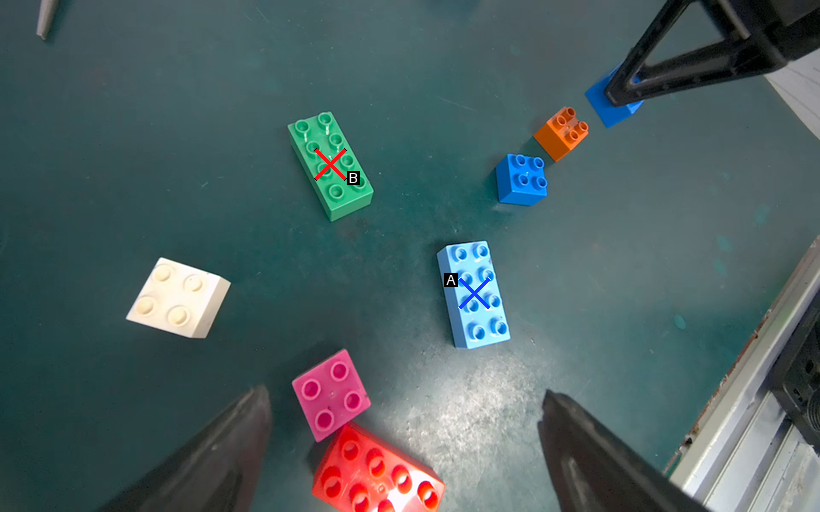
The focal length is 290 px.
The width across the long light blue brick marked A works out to 35 millimetres.
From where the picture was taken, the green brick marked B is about 182 millimetres away.
